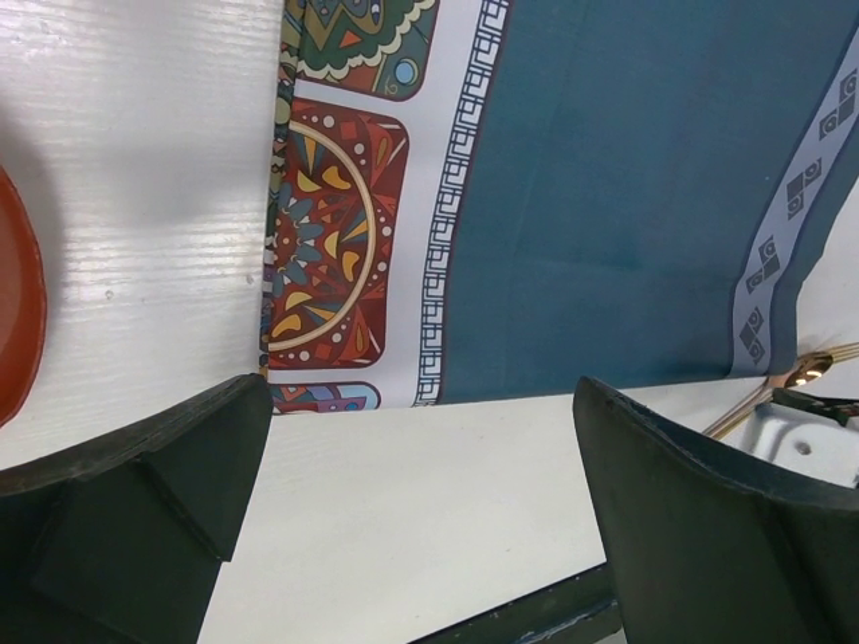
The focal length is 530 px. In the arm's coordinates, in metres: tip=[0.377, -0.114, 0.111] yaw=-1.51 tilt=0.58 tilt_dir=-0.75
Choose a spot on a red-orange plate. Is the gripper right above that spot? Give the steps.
Red-orange plate: at (22, 278)
Where the gripper would land: (329, 264)
Error right in the image ≈ -0.105 m
Error up in the image ≈ 0.015 m, ignoring height (the point only appears below the landing spot because of the viewpoint)
Image right, in the arm's axes = (cos(yaw), sin(yaw)) = (cos(-1.51), sin(-1.51)) = (0.061, -0.998)
Image up, in the arm's axes = (-sin(yaw), cos(yaw)) = (0.998, 0.061)
Move = error right · image right + error up · image up = -0.105 · (0.061, -0.998) + 0.015 · (0.998, 0.061) = (0.009, 0.106) m
New position = tip + move = (0.377, -0.114) + (0.009, 0.106) = (0.386, -0.008) m
Distance to move = √(0.009² + 0.106²) = 0.106 m
Lined up (within 0.02 m)? 0.106 ≥ 0.02, so no
